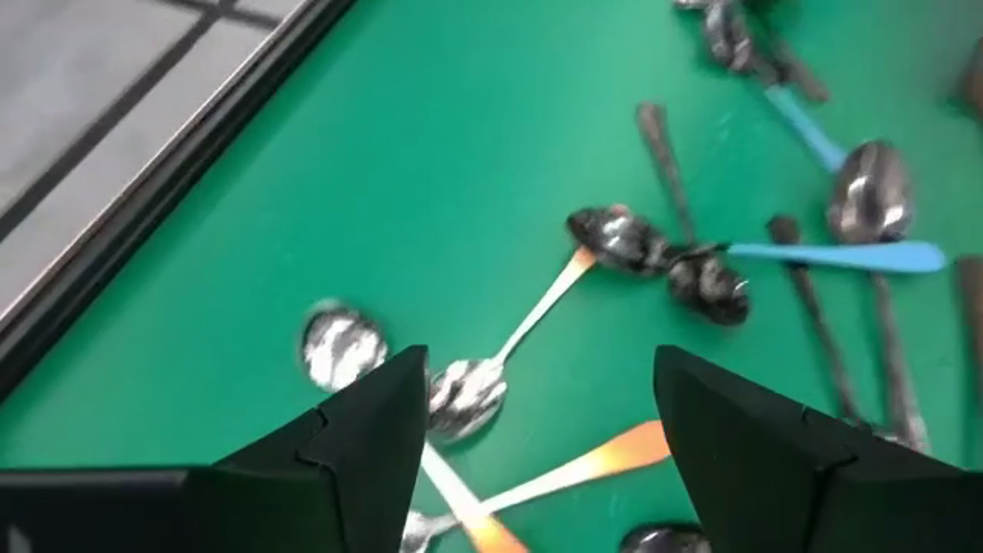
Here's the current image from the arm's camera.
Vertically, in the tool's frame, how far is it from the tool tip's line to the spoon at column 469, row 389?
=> I'd say 0.072 m down.
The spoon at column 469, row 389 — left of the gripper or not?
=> Yes
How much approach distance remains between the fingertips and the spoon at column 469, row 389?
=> Looks like 0.106 m.
